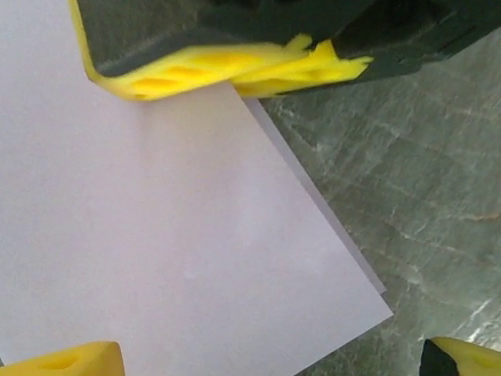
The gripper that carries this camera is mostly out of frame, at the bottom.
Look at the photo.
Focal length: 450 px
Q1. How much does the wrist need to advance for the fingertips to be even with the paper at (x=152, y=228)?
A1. about 36 millimetres

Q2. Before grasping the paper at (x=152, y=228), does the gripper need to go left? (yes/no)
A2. yes

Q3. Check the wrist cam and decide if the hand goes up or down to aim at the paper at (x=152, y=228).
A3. up

